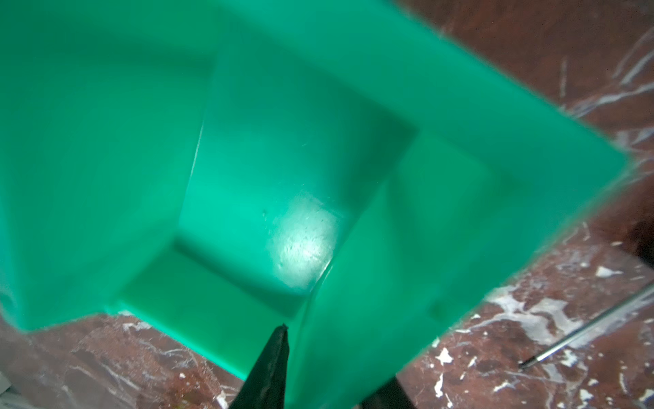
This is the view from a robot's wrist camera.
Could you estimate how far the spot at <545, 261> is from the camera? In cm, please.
Around 11.6 centimetres.

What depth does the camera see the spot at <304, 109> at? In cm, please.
10.9 centimetres from the camera.

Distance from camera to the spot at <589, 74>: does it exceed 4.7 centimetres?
yep

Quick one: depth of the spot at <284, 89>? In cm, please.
10.7 centimetres or so.

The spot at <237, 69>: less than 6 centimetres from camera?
nope

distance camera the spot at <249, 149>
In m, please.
Approximately 0.122 metres.

